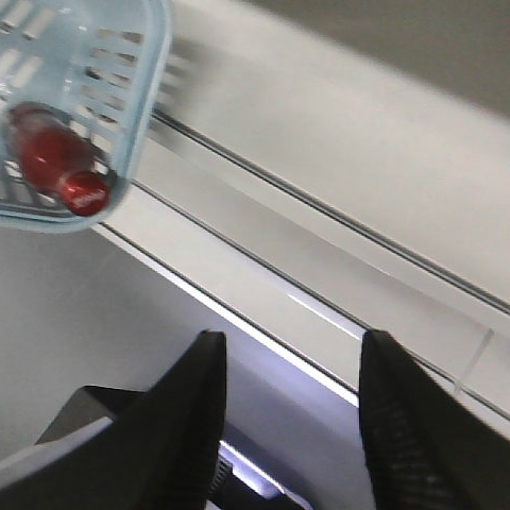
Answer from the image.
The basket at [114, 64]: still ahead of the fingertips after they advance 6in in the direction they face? yes
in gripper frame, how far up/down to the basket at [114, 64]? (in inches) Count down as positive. -1.8
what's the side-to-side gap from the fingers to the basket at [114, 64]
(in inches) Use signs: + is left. 5.4
